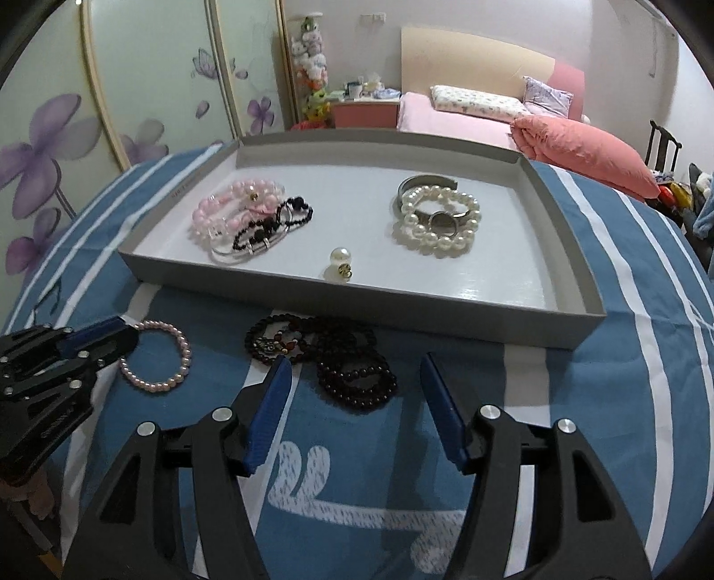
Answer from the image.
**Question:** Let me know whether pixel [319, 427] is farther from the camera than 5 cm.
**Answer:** Yep.

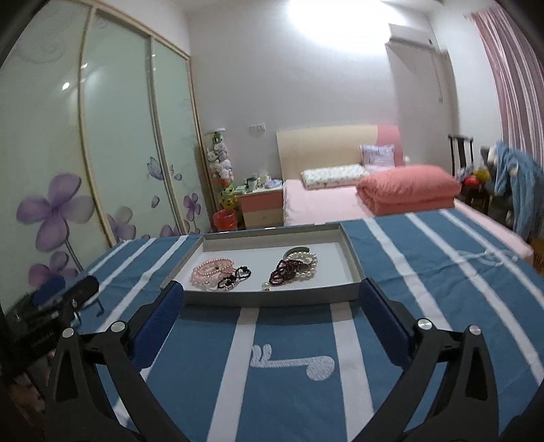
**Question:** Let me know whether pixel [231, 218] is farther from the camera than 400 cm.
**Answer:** Nope.

